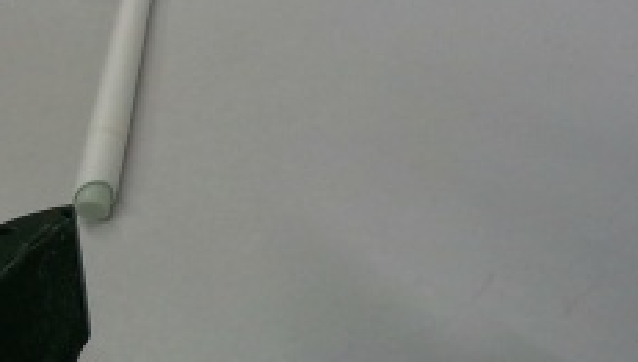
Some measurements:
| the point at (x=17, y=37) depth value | 0.266 m. |
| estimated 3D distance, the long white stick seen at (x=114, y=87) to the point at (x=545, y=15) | 0.152 m. |
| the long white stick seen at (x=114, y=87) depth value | 0.216 m. |
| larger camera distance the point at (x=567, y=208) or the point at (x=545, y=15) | The point at (x=545, y=15). |
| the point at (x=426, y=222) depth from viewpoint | 0.159 m. |
